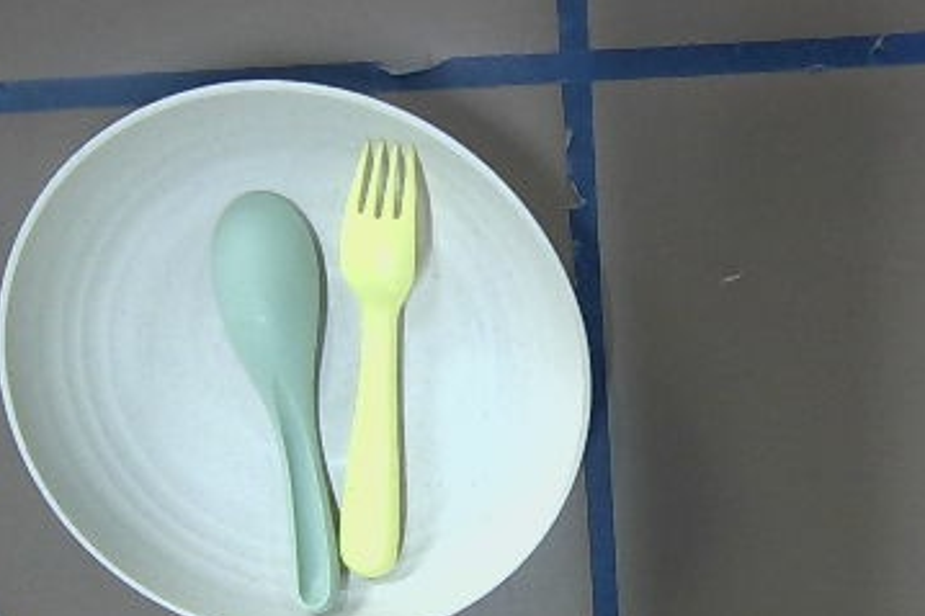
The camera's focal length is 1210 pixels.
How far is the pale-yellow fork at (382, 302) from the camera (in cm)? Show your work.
Physical size: about 15.5 cm
Edges: (382, 140), (382, 576)
Size in pixels = 576 - 140 = 436 px
Distance = focal length * physical size / size in pixels = 1210 * 15.5 / 436 = 43.0 cm
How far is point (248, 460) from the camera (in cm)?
43.7
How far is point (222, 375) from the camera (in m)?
0.427
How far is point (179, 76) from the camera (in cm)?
39.5
